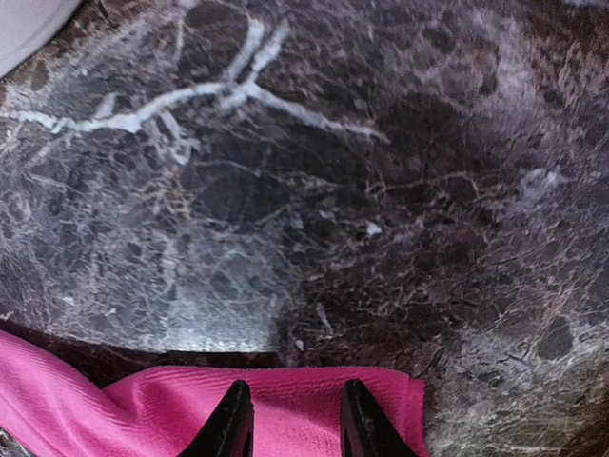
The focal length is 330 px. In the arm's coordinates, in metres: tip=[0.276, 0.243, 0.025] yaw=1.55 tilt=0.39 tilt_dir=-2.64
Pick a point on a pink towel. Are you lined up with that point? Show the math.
Pink towel: pixel (148, 414)
Spot straight below the gripper: (297, 393)
Error right in the picture: about -0.058 m
Error up in the picture: about -0.020 m
Picture right, in the arm's axes = (cos(yaw), sin(yaw)) = (cos(1.55), sin(1.55)) = (0.021, 1.000)
Picture up, in the arm's axes = (-sin(yaw), cos(yaw)) = (-1.000, 0.021)
Move = error right * picture right + error up * picture up = -0.058 * (0.021, 1.000) + (-0.020) * (-1.000, 0.021) = (0.019, -0.058) m
Target = tip + move = (0.276, 0.243) + (0.019, -0.058) = (0.295, 0.185) m
Distance to move = sqrt(0.019^2 + (-0.058)^2) = 0.061 m
Lined up (within 0.02 m)? 0.061 >= 0.02, so no
